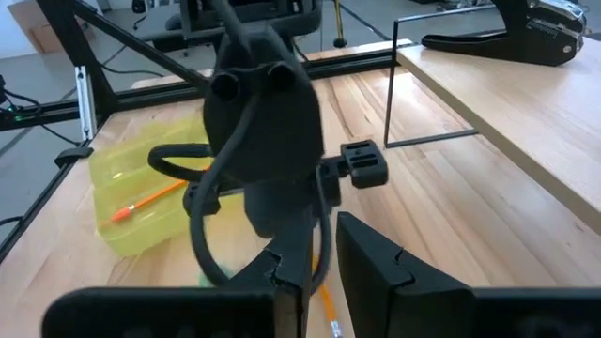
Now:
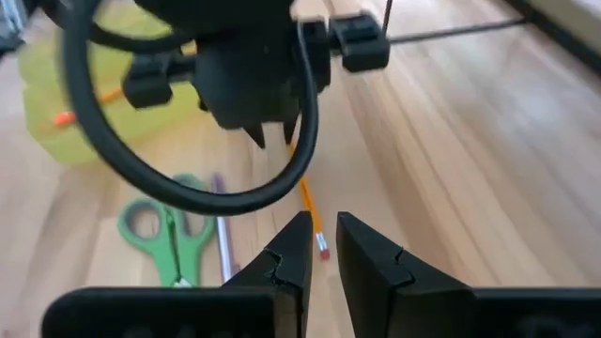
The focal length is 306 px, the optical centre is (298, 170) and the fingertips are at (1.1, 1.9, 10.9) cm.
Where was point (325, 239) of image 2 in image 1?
[340, 326]
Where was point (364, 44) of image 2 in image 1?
[368, 168]
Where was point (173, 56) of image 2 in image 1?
[221, 179]
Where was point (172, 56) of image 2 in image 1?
[220, 179]
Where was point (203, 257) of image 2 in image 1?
out of view
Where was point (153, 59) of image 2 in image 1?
[208, 183]
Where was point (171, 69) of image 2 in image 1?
[219, 188]
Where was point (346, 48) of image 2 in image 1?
[354, 171]
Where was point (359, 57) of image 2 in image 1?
[364, 177]
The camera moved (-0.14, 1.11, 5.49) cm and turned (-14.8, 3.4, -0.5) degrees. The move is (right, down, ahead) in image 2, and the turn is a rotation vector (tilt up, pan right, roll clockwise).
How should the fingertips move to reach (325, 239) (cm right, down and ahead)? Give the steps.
Match in image 1: (340, 326)
Lens distortion: small
Without the rotation = (340, 326) rotated by (14.8, -3.4, 0.5) degrees = (318, 236)
Shift in x = 318 - 325 = -7 px, too small to triangulate
Depth by eye ≈ 23.4 cm
Right of the camera = (x - centre x) · depth / focal length = (325 - 298) · 23.4 / 306 = 2.1 cm
Down from the camera = (y - centre y) · depth / focal length = (239 - 170) · 23.4 / 306 = 5.3 cm
Offset = (right, down, depth) - fingertips = (2.1, 5.3, 23.4) - (1.1, 1.9, 10.9) = (1.0, 3.4, 12.5) cm
If I closed now, would that point be between the fingertips? no
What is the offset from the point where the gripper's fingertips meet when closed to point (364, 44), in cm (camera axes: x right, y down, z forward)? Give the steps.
Match in image 1: (368, 168)
Lens distortion: small
Without the rotation = (368, 168) rotated by (14.8, -3.4, 0.5) degrees = (352, 88)
Shift in y = 88 - 44 = 44 px
Pixels from centre = 88 - 170 = -82 px
Depth = (focal length · move down - pixels from centre · move ahead) / shift = (306 · 1.11 - (-82) · 5.49) / 44 = (339.66 - (-450.18)) / 44 = 789.84 / 44 = 18.0 cm
Right of the camera = (x - centre x) · depth / focal length = (364 - 298) · 18.0 / 306 = 3.9 cm
Down from the camera = (y - centre y) · depth / focal length = (44 - 170) · 18.0 / 306 = -7.4 cm
Offset = (right, down, depth) - fingertips = (3.9, -7.4, 18.0) - (1.1, 1.9, 10.9) = (2.8, -9.3, 7.1) cm
If I closed now, would that point be between the fingertips? no
